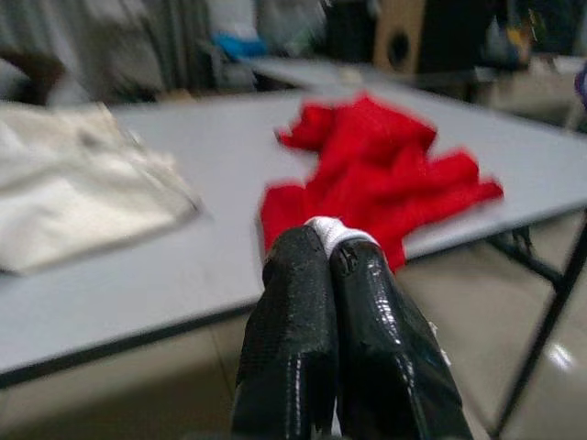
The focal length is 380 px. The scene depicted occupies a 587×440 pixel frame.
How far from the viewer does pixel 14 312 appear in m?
0.283

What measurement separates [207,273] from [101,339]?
3.68 inches

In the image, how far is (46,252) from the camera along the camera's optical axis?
326mm

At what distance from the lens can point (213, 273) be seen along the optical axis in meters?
0.320

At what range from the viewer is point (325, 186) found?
0.395 metres

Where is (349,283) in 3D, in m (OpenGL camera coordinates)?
(0.010, -0.012, -0.070)

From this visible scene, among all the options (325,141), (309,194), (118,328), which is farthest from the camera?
(325,141)

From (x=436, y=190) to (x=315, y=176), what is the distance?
13.4cm

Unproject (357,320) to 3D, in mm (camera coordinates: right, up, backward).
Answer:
(10, -16, -62)

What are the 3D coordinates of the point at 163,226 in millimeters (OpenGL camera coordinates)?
(-133, -5, -374)

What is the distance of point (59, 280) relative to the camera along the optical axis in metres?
0.311

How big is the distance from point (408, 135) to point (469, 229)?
0.158 m

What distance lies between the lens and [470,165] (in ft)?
1.419

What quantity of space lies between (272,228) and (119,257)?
0.465 feet

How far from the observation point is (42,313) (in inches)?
11.11

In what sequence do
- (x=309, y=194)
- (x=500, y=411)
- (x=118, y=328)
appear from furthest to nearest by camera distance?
(x=500, y=411) > (x=309, y=194) > (x=118, y=328)

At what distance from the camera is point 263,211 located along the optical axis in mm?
364

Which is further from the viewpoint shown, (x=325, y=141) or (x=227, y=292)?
(x=325, y=141)

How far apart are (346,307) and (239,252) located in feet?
0.949

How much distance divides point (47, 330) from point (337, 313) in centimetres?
28.2

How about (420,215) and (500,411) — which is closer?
(420,215)

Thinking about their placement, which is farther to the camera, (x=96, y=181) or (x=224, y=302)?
(x=96, y=181)

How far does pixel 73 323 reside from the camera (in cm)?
27.3
